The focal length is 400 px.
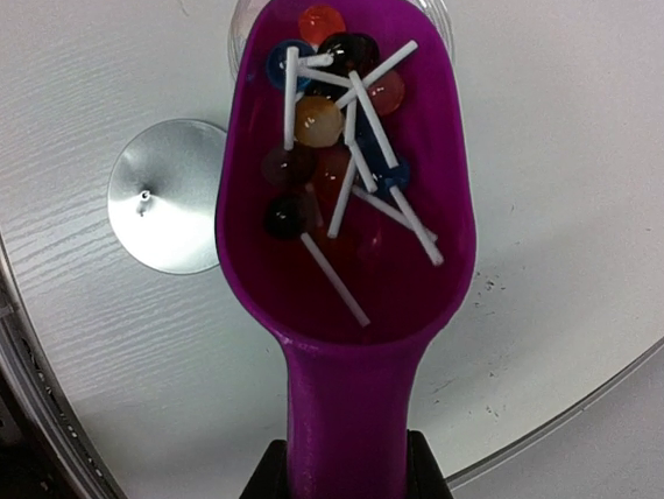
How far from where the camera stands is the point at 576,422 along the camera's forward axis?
32.2cm

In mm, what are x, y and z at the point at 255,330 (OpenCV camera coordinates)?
(-46, 48, 234)

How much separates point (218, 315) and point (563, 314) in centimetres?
26.7

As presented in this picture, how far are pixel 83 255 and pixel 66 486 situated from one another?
16.4cm

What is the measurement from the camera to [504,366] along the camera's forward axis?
28.4cm

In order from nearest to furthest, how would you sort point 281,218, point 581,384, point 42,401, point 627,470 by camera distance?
point 281,218 < point 42,401 < point 627,470 < point 581,384

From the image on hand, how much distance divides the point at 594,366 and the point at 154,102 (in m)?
0.42

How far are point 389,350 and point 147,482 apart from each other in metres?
0.26

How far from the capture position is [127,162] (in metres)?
0.20

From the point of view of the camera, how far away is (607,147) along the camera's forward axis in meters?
0.28

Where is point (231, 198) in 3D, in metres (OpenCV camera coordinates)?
(-0.022, -0.011, 0.084)

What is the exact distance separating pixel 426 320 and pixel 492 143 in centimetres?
21.9

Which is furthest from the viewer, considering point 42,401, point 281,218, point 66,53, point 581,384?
point 581,384

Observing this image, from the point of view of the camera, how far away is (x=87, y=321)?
20.9cm

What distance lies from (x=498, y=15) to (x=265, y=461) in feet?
1.00

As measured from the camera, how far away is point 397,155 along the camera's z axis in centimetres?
10.7

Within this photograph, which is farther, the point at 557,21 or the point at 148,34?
the point at 557,21

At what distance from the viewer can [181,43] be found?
199mm

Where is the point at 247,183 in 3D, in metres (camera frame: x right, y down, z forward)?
(-0.020, -0.016, 0.092)

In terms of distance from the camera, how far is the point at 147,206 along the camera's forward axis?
20.7 centimetres

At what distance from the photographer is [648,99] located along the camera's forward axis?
29.2cm

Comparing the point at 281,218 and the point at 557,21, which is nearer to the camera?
the point at 281,218

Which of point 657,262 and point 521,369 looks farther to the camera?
point 657,262
